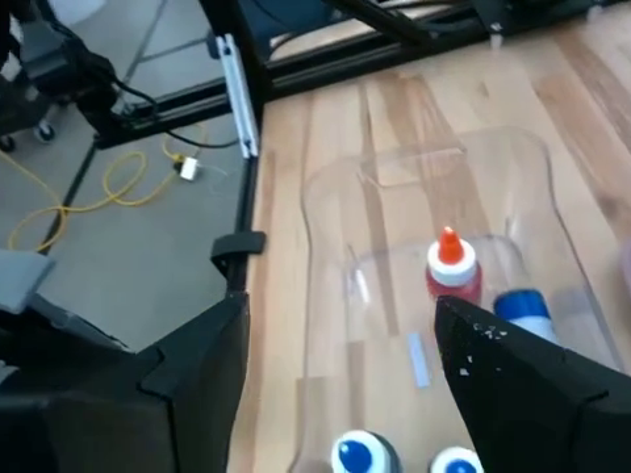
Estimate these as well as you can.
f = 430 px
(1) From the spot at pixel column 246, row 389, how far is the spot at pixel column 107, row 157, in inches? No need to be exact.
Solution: Just about 97 inches.
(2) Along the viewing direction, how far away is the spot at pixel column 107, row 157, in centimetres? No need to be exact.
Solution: 244 centimetres.
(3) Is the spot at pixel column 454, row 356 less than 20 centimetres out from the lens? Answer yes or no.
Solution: Yes.
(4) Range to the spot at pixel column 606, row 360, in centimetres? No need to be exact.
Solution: About 29 centimetres from the camera.
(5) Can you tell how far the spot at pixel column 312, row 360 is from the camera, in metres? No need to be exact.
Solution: The spot at pixel column 312, row 360 sits about 0.35 metres away.
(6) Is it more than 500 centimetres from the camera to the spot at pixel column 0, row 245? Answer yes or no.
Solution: No.
